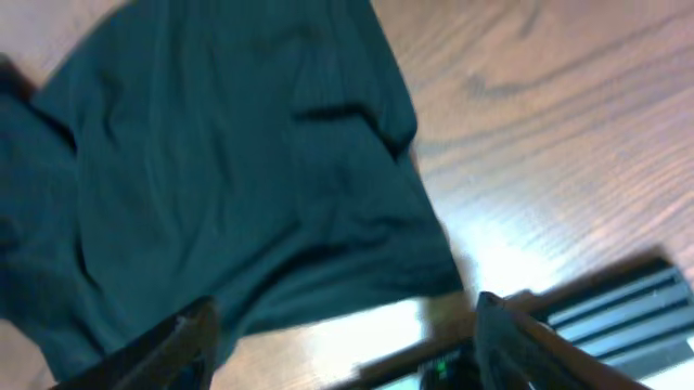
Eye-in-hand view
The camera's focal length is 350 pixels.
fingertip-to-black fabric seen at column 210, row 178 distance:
307 mm.
